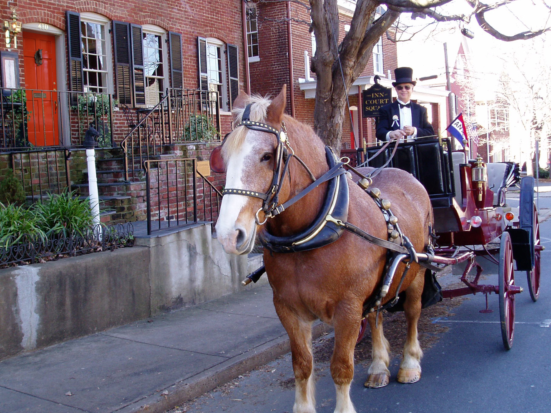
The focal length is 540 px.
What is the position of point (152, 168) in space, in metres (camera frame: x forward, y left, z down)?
(8.72, 1.99, -0.62)

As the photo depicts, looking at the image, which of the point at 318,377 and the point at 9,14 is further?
the point at 9,14

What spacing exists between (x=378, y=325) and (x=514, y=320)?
2003mm

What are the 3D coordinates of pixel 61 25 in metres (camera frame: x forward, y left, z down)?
(10.76, 4.30, -3.64)

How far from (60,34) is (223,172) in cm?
926

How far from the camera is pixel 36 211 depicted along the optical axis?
236 inches

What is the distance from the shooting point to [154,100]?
12920 mm

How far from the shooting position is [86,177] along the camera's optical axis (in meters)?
9.22

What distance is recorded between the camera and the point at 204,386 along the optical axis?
4.68m

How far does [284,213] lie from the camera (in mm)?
3299

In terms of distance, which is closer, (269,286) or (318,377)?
(318,377)

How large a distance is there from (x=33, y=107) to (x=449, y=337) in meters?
8.07

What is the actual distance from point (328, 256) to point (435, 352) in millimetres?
2521

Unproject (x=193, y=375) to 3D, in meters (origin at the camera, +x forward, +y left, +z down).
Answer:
(4.70, 0.72, 1.47)

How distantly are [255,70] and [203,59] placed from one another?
5.70 m

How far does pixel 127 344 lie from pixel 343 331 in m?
2.95

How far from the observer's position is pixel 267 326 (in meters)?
6.15

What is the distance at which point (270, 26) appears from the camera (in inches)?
753

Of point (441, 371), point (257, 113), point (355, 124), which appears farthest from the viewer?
point (355, 124)

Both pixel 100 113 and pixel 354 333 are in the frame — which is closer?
pixel 354 333

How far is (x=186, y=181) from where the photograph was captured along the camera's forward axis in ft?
29.2

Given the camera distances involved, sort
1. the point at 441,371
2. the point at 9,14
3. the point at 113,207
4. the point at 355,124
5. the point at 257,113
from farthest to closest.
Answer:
1. the point at 355,124
2. the point at 9,14
3. the point at 113,207
4. the point at 441,371
5. the point at 257,113

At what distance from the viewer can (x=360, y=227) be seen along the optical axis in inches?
143
